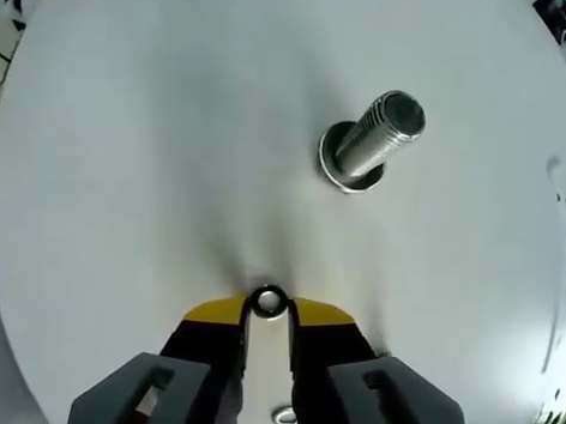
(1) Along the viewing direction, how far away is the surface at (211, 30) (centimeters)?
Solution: 14.1
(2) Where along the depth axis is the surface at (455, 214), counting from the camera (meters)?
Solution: 0.145
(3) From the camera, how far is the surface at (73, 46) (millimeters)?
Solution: 131
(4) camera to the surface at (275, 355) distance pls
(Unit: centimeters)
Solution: 12.7
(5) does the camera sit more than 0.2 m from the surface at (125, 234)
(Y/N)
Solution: N
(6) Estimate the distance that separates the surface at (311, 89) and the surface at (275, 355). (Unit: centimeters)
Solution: 15.8
